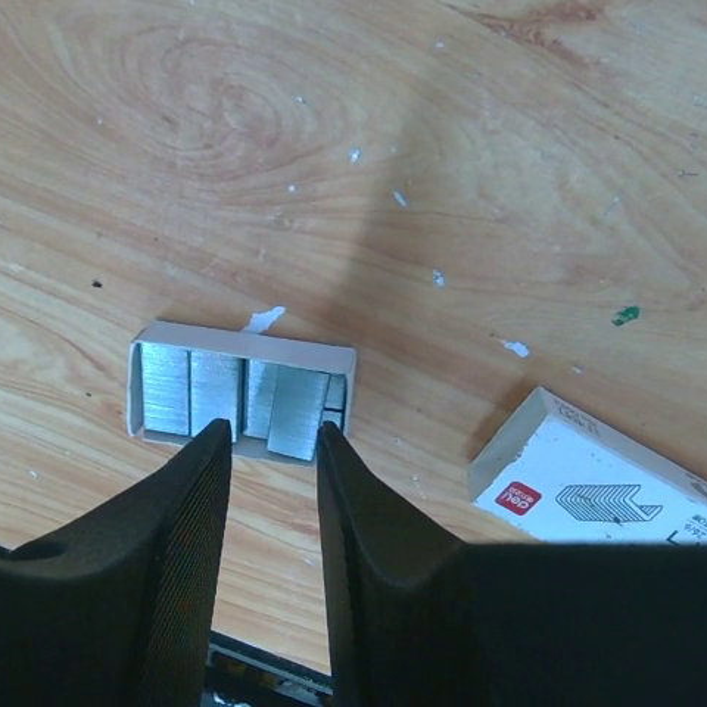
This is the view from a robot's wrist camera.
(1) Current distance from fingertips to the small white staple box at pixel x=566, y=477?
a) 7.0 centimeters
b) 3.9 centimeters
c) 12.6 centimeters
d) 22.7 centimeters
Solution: a
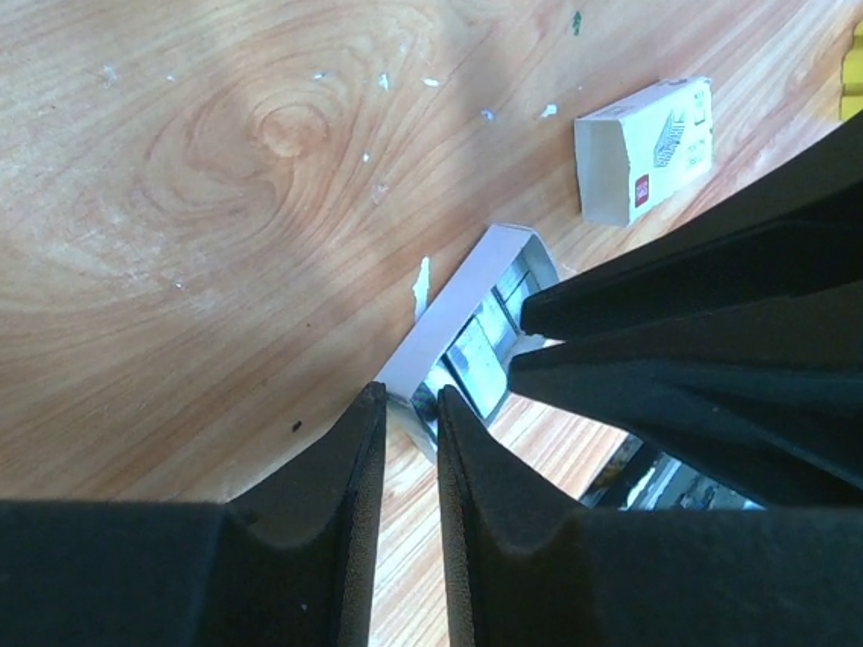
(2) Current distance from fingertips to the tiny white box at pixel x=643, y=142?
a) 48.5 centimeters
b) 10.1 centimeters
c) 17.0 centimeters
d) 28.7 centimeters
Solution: b
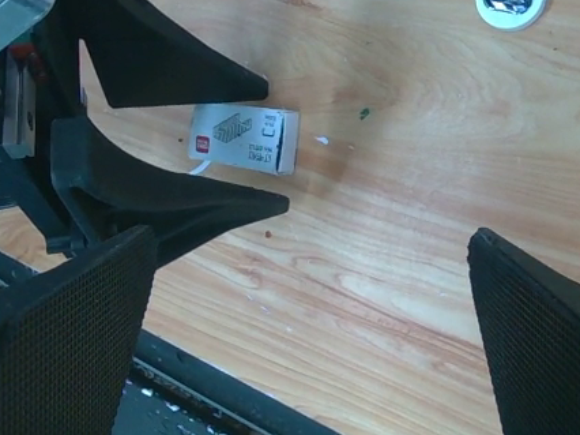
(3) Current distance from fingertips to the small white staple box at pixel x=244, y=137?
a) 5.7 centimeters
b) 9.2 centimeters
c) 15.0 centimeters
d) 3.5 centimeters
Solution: c
